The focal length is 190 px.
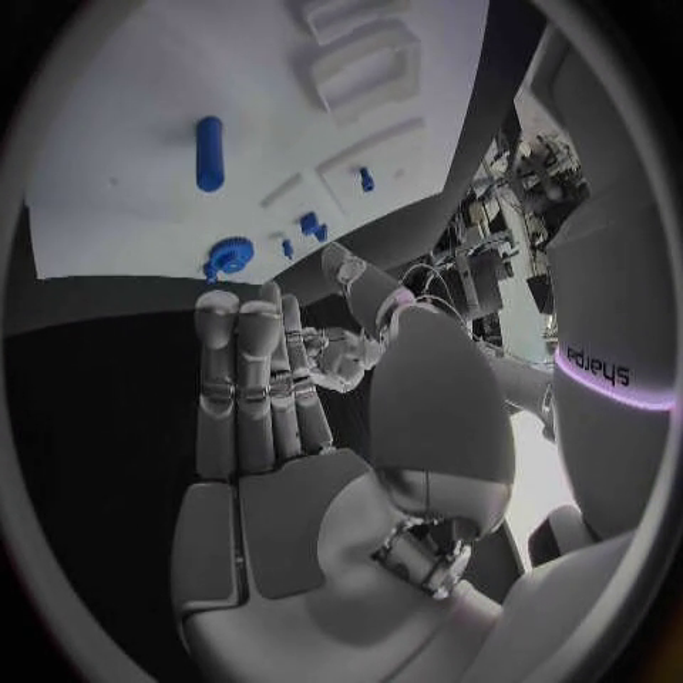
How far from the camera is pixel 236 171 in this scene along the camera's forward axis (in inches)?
4.94

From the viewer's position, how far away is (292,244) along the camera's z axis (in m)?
0.287

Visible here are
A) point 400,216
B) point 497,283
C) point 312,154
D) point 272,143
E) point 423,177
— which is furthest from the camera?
point 497,283

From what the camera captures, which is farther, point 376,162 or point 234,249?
point 234,249

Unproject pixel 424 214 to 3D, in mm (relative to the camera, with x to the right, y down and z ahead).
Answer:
(182, -207, 336)

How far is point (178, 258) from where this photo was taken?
18.3 centimetres

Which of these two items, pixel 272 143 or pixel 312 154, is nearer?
pixel 272 143

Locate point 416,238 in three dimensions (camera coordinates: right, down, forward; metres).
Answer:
(0.219, -0.224, 0.469)

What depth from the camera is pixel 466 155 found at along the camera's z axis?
178 millimetres

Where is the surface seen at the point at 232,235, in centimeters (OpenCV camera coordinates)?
(-12.7, -10.4, 20.3)

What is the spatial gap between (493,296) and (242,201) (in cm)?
155.3

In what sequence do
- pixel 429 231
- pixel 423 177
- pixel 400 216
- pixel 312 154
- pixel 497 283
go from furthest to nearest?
pixel 497 283, pixel 429 231, pixel 400 216, pixel 423 177, pixel 312 154

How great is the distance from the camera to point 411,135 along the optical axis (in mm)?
138

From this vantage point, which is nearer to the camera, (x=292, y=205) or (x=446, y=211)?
(x=292, y=205)

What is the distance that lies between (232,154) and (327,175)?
94mm

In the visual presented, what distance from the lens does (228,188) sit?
0.451ft

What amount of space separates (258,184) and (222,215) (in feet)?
0.161

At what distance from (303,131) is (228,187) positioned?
7.7cm

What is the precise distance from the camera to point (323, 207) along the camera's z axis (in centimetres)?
22.2

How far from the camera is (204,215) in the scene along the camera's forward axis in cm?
15.0

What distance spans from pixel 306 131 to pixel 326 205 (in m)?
0.105

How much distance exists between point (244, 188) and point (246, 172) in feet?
0.056

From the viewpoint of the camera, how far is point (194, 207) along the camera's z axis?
0.133 meters
